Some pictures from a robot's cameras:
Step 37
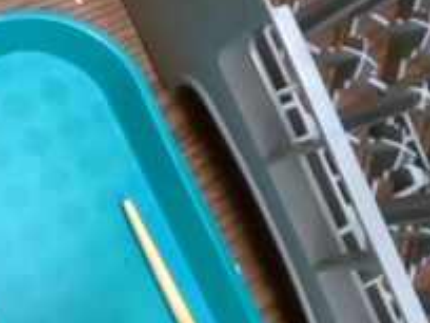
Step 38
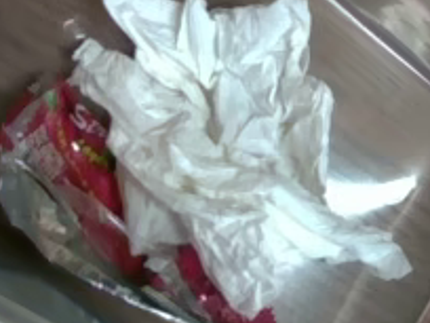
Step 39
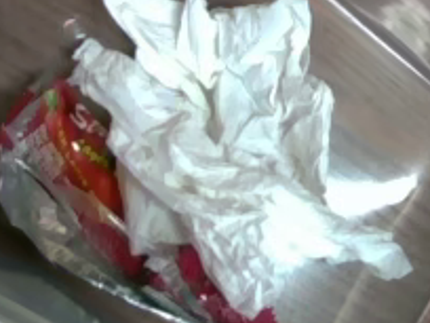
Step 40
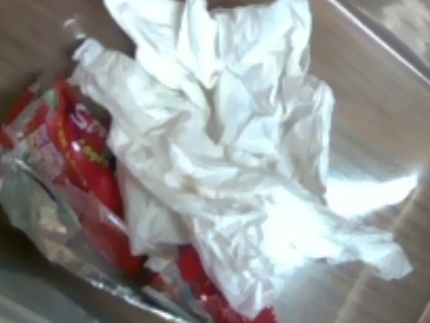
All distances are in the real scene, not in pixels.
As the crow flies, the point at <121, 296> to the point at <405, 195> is 14 centimetres.
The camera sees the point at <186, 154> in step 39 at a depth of 26 centimetres.
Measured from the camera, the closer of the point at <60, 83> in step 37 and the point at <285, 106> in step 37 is the point at <285, 106> in step 37.
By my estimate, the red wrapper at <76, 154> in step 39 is 26 centimetres from the camera.
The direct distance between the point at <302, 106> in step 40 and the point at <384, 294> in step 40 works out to 11 centimetres.
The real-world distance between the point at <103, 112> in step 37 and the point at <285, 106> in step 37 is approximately 9 centimetres.
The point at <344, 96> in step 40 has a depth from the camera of 32 centimetres.
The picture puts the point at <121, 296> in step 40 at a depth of 29 centimetres.
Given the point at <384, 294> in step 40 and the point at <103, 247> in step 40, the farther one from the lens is the point at <384, 294> in step 40.
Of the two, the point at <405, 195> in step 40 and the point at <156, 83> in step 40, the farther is the point at <405, 195> in step 40.
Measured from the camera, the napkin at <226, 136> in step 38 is 27 centimetres away.
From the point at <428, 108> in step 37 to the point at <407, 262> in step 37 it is 9 centimetres.
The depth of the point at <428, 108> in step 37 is 38 centimetres.
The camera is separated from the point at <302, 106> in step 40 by 27 centimetres.
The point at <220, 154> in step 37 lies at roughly 35 centimetres from the camera.
